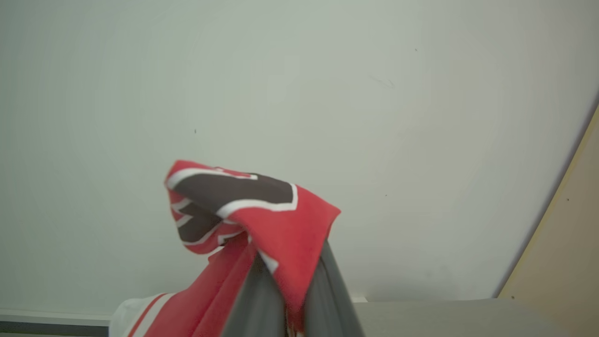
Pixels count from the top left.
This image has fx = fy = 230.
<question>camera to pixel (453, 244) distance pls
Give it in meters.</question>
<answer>Looks like 0.807 meters.</answer>
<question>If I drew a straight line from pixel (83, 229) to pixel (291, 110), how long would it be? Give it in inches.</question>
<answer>I'd say 21.1 inches.</answer>
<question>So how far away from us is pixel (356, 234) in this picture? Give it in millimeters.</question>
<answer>Looks like 683 millimeters.</answer>
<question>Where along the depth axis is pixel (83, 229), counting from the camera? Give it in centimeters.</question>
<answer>48.6 centimeters.</answer>
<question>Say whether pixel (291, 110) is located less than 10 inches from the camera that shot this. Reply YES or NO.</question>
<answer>NO</answer>
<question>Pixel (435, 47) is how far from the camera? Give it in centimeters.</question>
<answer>I'd estimate 55.8 centimeters.</answer>
